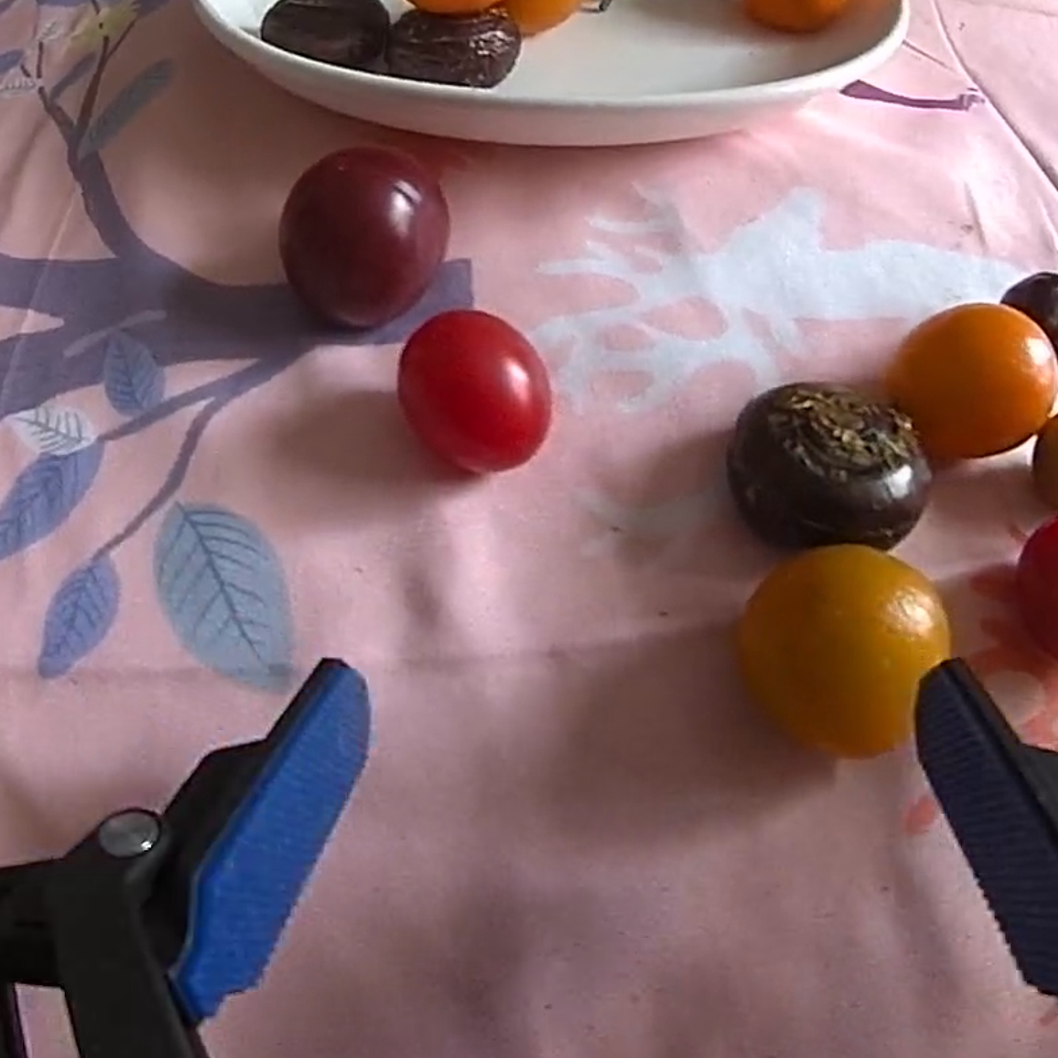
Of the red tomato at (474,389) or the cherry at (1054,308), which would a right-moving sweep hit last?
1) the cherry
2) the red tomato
1) the cherry
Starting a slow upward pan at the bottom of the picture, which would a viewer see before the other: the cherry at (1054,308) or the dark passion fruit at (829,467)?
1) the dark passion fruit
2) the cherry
1) the dark passion fruit
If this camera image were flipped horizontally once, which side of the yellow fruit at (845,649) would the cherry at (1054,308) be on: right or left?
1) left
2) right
1) left
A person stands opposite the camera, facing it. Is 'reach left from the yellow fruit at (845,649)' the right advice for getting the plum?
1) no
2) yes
1) no
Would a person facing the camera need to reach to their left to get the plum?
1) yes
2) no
2) no
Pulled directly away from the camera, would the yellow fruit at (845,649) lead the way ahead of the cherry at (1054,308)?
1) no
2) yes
1) no
